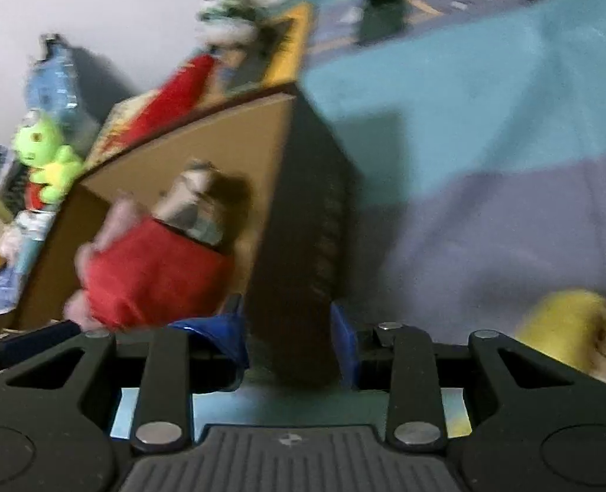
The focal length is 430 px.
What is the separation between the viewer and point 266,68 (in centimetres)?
56.2

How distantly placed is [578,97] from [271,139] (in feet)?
0.888

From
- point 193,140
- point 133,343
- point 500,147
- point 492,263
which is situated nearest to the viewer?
point 133,343

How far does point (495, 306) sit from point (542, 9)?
0.315 m

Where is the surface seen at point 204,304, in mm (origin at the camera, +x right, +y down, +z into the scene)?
(-84, 51, 368)

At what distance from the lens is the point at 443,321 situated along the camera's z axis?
273 mm

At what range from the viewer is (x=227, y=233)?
425 mm

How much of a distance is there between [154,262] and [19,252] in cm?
54.8

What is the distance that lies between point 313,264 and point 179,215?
0.528ft

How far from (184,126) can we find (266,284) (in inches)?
8.95

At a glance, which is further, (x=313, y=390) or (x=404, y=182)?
(x=404, y=182)

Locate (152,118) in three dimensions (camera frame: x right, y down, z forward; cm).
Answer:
(-23.3, -19.4, 63.2)

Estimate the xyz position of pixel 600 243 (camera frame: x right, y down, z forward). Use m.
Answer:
(0.190, 0.004, 0.236)

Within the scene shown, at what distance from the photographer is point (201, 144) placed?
40.8 centimetres

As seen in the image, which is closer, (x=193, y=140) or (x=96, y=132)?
(x=193, y=140)

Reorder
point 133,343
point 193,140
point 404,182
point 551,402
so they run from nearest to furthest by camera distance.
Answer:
point 551,402 < point 133,343 < point 404,182 < point 193,140

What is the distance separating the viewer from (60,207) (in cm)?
44.7

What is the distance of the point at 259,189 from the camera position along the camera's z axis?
438 millimetres

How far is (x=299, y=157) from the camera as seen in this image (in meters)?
0.295

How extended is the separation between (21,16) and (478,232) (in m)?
0.988

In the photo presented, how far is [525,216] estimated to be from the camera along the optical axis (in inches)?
10.90

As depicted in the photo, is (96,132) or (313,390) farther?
(96,132)

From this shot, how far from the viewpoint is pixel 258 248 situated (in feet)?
0.780
